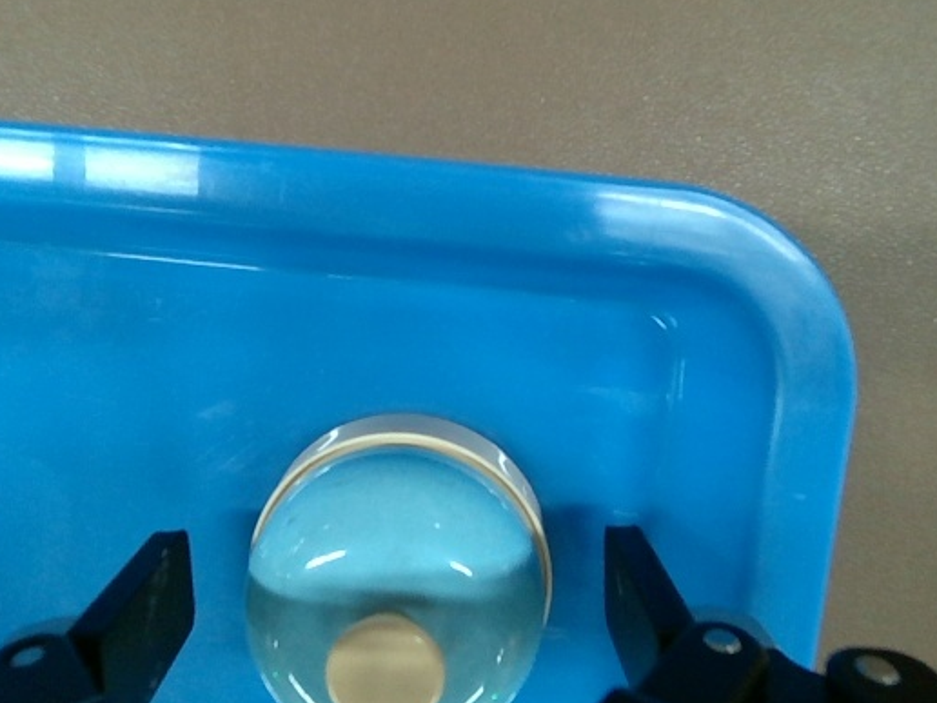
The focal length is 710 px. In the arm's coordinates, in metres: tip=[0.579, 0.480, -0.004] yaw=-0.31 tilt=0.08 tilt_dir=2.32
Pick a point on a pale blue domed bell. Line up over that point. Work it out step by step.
Pale blue domed bell: pixel (400, 571)
Spot straight below the gripper: (397, 540)
Offset right in the image ~ 0.005 m
Offset up in the image ~ 0.013 m, after correcting for the viewing angle (in raw pixels, the point is below the landing spot)
Image right, in the arm's axes = (cos(yaw), sin(yaw)) = (cos(-0.31), sin(-0.31)) = (0.952, -0.305)
Image up, in the arm's axes = (-sin(yaw), cos(yaw)) = (0.305, 0.952)
Move = offset right * image right + offset up * image up = 0.005 * (0.952, -0.305) + 0.013 * (0.305, 0.952) = (0.009, 0.011) m
Goal = tip + move = (0.579, 0.480) + (0.009, 0.011) = (0.588, 0.491) m
Distance to move = sqrt(0.009**2 + 0.011**2) = 0.014 m
Lined up already (within 0.02 m)? 0.014 < 0.02, so yes
